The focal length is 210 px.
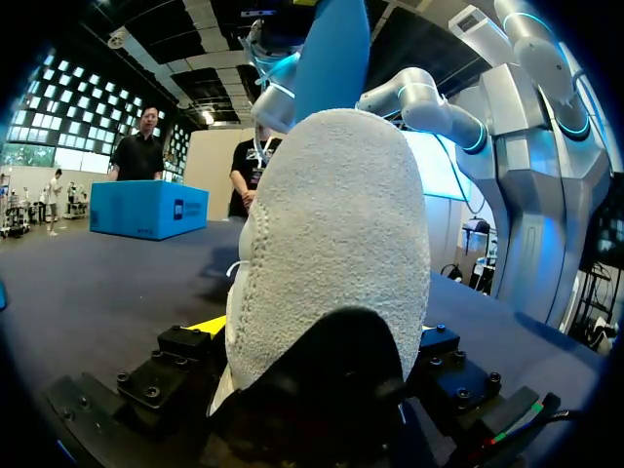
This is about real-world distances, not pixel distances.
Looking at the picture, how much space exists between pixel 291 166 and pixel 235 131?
9.310 ft

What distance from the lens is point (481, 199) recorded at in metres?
2.062

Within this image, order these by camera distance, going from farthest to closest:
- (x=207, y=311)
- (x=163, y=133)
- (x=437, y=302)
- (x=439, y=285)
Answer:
(x=163, y=133) → (x=439, y=285) → (x=437, y=302) → (x=207, y=311)

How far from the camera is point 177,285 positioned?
0.201 metres

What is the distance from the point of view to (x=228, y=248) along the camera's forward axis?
0.434 m

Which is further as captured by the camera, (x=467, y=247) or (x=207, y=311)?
(x=467, y=247)

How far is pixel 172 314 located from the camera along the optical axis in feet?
0.464

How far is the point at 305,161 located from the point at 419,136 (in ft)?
7.632

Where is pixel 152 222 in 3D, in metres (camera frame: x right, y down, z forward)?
(-0.368, -0.037, 0.377)

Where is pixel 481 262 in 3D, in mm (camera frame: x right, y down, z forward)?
(2025, 285, 1814)

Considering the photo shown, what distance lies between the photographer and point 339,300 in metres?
0.058

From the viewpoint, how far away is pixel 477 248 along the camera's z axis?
7.042 feet

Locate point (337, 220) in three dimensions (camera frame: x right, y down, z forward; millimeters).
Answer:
(8, -5, 63)

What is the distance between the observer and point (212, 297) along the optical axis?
19.3 centimetres

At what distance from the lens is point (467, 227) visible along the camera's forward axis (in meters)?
2.296

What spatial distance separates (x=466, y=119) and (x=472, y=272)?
7.570ft

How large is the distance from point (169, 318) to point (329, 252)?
157mm

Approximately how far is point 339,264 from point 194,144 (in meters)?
3.075

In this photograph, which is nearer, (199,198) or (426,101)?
(426,101)

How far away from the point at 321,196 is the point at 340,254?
0.064 feet

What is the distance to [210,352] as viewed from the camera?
7.2 cm

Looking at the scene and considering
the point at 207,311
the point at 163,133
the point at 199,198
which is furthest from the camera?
the point at 163,133

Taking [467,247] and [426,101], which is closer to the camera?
[426,101]
